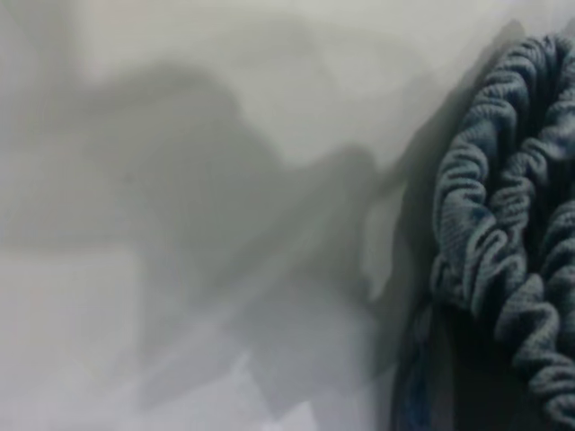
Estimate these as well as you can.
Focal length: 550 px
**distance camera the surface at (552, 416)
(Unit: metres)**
~0.102 m

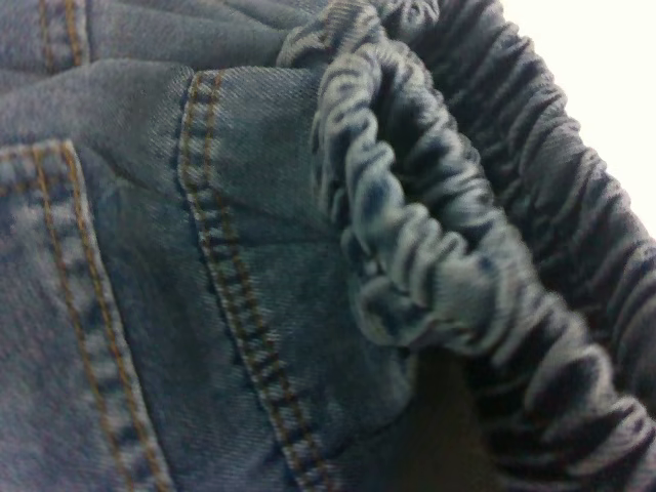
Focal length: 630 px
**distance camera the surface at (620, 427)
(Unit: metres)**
~0.093 m

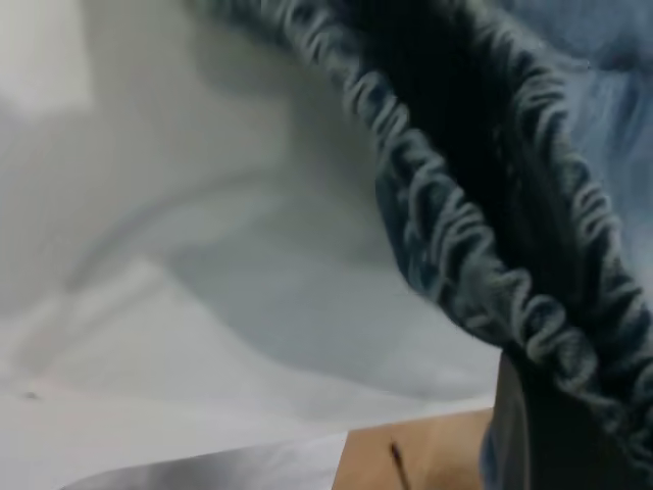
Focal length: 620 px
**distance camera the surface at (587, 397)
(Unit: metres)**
~0.108 m

